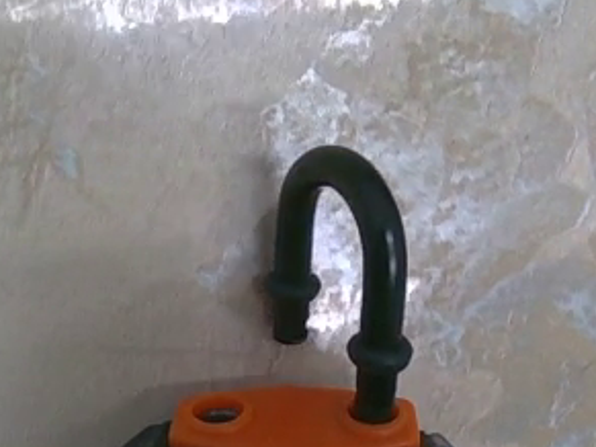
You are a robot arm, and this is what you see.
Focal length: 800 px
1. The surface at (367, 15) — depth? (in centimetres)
15cm
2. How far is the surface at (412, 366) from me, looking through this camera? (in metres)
0.16m
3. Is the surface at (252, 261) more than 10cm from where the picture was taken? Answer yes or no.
yes
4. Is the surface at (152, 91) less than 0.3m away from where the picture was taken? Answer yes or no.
yes
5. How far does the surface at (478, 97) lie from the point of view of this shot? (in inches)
6in
